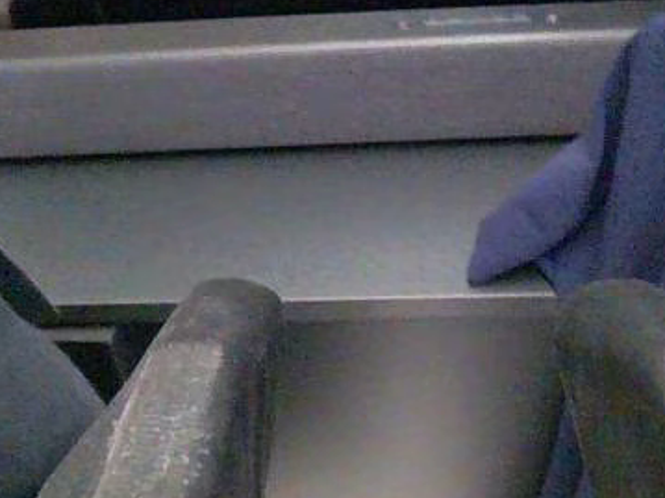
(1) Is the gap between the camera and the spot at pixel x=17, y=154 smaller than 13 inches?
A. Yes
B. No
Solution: B
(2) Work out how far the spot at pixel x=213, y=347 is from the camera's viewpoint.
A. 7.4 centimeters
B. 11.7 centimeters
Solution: A
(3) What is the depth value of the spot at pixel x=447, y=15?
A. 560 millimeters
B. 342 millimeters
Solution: A
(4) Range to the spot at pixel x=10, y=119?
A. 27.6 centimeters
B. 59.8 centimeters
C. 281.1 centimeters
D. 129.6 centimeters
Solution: B
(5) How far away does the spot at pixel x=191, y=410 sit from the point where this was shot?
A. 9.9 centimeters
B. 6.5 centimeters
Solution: B
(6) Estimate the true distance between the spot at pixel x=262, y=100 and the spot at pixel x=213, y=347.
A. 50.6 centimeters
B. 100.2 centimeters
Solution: A
